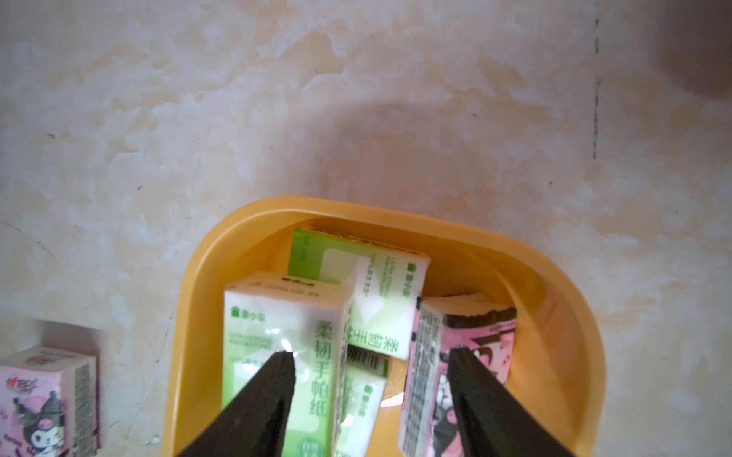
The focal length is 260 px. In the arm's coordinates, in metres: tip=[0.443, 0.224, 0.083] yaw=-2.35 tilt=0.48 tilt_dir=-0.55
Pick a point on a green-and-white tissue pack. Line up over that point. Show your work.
Green-and-white tissue pack: at (382, 270)
Where the gripper would land: (376, 332)
Gap right in the picture: about 0.002 m
Gap up in the picture: about 0.029 m
Picture right, in the arm's axes = (cos(yaw), sin(yaw)) = (cos(-2.35), sin(-2.35)) = (-0.703, -0.711)
Picture up, in the arm's axes = (-sin(yaw), cos(yaw)) = (0.711, -0.703)
Move = gap right * picture right + gap up * picture up = 0.002 * (-0.703, -0.711) + 0.029 * (0.711, -0.703) = (0.019, -0.022) m
Goal = tip + move = (0.443, 0.224) + (0.019, -0.022) = (0.462, 0.202) m
Distance to move = sqrt(0.019^2 + (-0.022)^2) = 0.029 m
Lined up already (within 0.02 m)? 0.029 >= 0.02, so no
